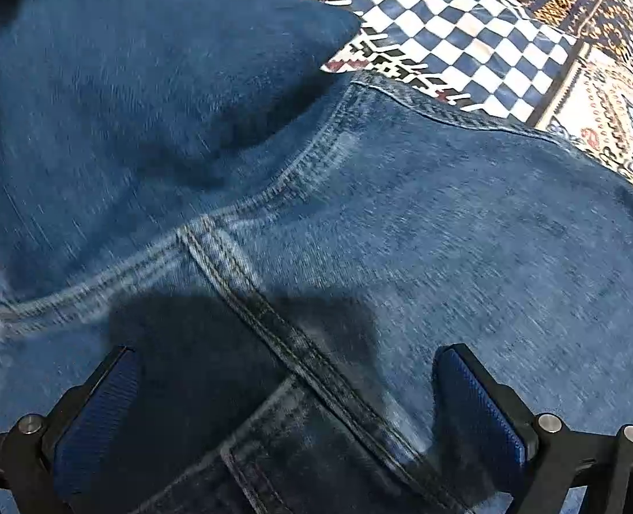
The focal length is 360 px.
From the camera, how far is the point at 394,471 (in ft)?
0.304

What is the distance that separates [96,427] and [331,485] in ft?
0.225

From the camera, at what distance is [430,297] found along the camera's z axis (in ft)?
0.372

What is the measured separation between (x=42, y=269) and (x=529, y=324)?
0.189 m

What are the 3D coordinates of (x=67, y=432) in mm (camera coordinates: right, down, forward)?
(-56, 41, 59)

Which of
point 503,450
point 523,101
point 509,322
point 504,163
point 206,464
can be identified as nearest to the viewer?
point 503,450

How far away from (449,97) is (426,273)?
0.114m

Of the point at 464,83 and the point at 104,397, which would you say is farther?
the point at 464,83

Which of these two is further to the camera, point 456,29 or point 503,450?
point 456,29

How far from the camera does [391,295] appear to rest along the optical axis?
0.113 meters

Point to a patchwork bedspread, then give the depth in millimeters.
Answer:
[445, 21], 177 millimeters

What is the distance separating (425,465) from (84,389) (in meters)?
0.102

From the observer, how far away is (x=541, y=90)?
0.549 feet

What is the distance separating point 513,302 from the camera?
0.374 feet

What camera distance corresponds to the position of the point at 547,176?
12.7cm

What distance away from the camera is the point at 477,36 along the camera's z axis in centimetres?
17.5

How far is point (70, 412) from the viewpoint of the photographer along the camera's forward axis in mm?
64

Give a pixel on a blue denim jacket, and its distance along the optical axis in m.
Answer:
(428, 211), 0.126 m

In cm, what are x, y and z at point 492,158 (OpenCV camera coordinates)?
(7.6, -4.2, 13.5)
